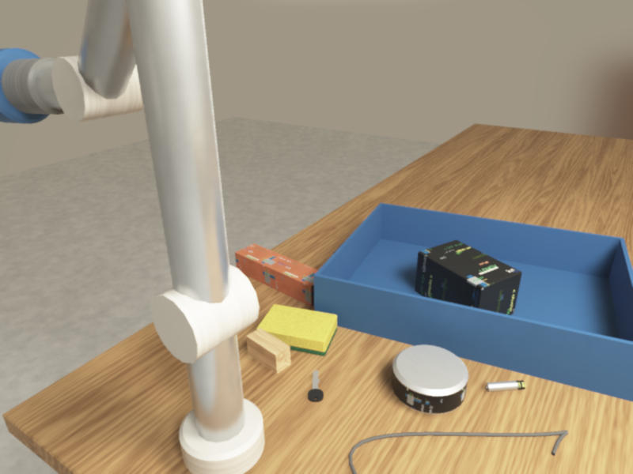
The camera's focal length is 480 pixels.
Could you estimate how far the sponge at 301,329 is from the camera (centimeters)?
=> 63.1
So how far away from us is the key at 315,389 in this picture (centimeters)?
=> 56.1
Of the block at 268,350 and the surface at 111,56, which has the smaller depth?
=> surface at 111,56
